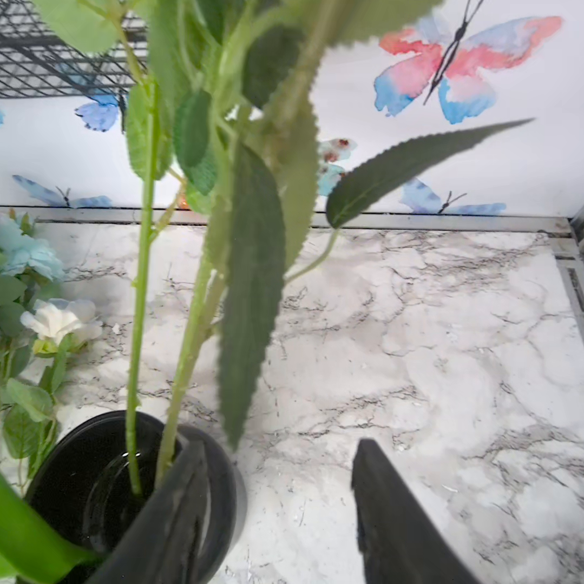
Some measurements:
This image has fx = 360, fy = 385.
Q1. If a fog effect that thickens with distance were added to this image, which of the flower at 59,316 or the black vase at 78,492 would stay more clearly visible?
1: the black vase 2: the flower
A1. 1

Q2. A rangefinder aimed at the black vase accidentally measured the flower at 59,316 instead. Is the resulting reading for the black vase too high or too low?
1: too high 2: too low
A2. 1

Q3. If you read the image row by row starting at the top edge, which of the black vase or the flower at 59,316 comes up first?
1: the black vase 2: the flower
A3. 2

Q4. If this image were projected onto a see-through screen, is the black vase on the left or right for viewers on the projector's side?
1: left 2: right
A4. 1

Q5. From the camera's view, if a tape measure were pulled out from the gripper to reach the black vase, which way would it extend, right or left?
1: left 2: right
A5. 1

